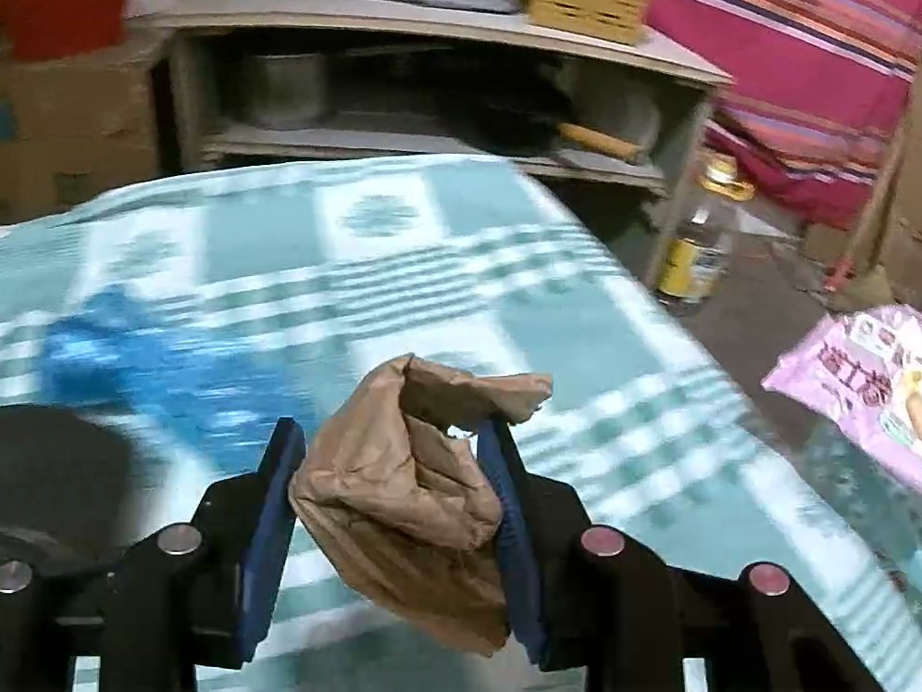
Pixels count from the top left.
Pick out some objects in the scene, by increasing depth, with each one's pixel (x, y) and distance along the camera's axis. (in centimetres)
blue plastic bag: [223, 402], 21.4 cm
oil bottle: [700, 252], 101.8 cm
cardboard box: [823, 244], 131.6 cm

